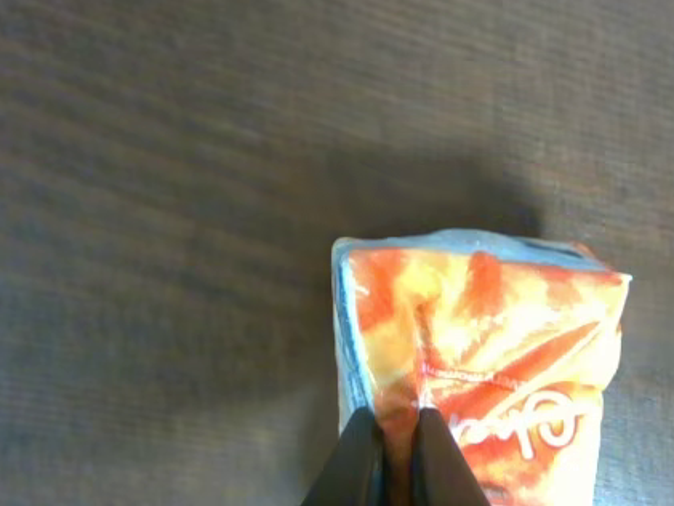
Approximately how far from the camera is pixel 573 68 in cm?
11.3

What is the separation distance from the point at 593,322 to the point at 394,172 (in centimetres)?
5.0

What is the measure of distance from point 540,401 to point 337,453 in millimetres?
38

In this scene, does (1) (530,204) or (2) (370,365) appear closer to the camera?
(2) (370,365)

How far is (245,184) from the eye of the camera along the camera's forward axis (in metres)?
0.109

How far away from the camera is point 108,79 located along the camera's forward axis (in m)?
0.107

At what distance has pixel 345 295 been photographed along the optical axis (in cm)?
9.0

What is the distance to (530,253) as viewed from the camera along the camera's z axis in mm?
96

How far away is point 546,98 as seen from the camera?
113 mm

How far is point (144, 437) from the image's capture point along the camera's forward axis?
109 mm

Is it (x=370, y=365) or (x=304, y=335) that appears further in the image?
(x=304, y=335)

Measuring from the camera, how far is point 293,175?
109 millimetres

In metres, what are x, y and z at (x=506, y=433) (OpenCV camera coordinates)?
(0.029, 0.031, 0.087)

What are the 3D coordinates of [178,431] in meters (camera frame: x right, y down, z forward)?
(-0.031, 0.036, 0.109)

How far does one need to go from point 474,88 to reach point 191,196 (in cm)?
6.4

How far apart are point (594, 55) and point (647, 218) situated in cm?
4.0

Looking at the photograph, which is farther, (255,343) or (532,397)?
(255,343)

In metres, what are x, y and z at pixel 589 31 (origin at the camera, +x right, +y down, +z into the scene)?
(0.059, -0.051, 0.113)

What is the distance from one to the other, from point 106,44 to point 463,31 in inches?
2.89

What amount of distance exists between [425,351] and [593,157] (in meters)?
0.065

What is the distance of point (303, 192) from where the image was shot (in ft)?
0.360
